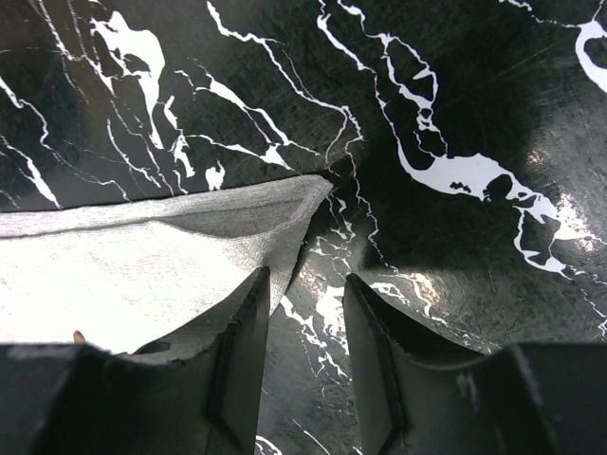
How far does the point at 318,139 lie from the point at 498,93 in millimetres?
61

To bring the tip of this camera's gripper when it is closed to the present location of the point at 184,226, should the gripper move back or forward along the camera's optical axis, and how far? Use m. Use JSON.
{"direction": "forward", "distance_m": 0.035}

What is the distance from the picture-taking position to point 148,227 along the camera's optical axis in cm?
19.5

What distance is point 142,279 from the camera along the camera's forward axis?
0.22 m

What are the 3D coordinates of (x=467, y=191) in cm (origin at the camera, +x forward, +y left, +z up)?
(12.4, -5.4, 1.3)

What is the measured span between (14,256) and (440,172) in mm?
313

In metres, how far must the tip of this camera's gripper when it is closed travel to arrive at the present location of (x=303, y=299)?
0.03

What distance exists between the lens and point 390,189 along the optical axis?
135 mm

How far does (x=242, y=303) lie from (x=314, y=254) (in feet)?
0.20

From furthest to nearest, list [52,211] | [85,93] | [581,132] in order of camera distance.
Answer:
[52,211]
[85,93]
[581,132]

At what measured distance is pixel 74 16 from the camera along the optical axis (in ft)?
0.53

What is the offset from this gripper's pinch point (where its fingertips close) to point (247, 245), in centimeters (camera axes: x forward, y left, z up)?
(1.4, 2.5, 1.3)

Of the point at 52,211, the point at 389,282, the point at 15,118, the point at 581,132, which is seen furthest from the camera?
the point at 52,211

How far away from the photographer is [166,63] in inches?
5.95

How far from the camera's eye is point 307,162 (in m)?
0.14

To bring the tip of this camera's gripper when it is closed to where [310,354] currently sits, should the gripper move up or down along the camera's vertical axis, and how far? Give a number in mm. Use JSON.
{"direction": "down", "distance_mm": 44}

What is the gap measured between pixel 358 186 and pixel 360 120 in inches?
0.95

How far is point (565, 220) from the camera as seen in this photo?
0.379 ft

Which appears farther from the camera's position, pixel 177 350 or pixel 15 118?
pixel 15 118

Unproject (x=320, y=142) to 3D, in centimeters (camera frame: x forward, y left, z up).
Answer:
(13.8, -0.5, 3.3)

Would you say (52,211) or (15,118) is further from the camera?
(52,211)

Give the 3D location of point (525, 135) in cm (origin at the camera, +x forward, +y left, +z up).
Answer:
(11.0, -6.5, 2.9)

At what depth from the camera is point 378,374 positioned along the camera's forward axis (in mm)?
75

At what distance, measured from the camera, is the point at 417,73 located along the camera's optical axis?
11.5 centimetres

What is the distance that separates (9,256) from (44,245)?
5.7 cm

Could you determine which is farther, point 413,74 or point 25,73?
point 25,73

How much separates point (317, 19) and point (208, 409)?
117mm
